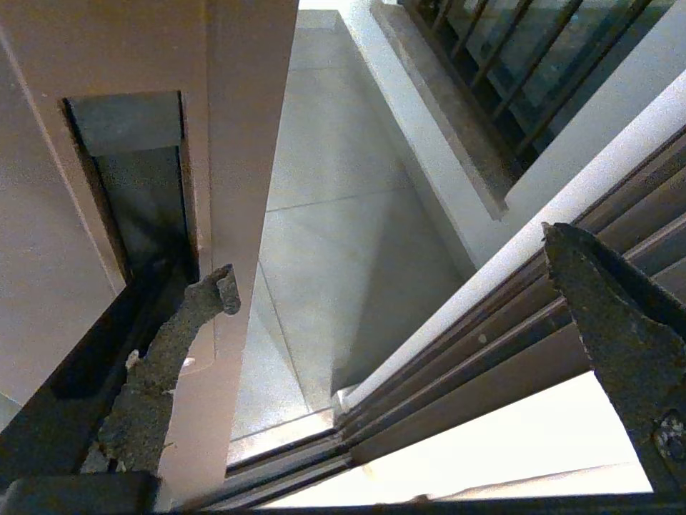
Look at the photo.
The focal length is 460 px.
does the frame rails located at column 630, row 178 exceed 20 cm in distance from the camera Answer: yes
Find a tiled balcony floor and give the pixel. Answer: column 338, row 237
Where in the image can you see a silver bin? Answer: I can't spot any silver bin.
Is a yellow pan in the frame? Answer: no
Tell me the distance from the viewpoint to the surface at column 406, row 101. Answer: around 144 cm
